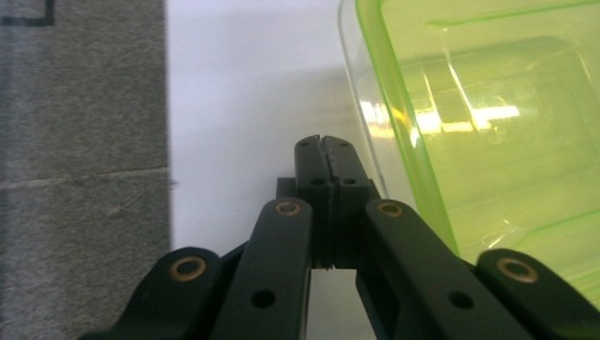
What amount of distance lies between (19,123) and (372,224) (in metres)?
0.997

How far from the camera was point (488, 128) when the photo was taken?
0.459 feet

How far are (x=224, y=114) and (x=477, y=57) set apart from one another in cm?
12.4

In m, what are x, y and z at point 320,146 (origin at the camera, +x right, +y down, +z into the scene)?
(0.007, -0.008, 0.104)

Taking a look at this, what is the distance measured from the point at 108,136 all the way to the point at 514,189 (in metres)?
0.873

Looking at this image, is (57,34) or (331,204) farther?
(57,34)

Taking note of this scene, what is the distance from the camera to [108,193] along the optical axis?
752mm

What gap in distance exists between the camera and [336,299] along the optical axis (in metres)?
0.110

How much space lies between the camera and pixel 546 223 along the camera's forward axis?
0.448ft

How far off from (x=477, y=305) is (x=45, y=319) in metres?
0.927

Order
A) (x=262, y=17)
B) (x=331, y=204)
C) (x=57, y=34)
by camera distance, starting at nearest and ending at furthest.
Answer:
1. (x=331, y=204)
2. (x=262, y=17)
3. (x=57, y=34)

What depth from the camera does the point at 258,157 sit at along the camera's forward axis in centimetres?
11.4

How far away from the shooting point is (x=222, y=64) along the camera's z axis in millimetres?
120

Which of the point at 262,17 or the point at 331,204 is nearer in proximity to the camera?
the point at 331,204

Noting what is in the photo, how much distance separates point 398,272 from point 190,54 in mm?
108

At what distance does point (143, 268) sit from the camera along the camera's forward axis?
2.389 ft

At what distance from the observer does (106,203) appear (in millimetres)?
747

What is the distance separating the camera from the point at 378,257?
0.217ft

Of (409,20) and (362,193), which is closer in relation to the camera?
(362,193)

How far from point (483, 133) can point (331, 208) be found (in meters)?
0.098

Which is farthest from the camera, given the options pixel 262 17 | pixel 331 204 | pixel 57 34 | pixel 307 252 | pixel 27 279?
pixel 57 34

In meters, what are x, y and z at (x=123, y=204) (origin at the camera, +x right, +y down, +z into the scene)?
(-0.431, 0.087, 0.751)

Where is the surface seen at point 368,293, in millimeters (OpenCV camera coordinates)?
(17, 30, 74)
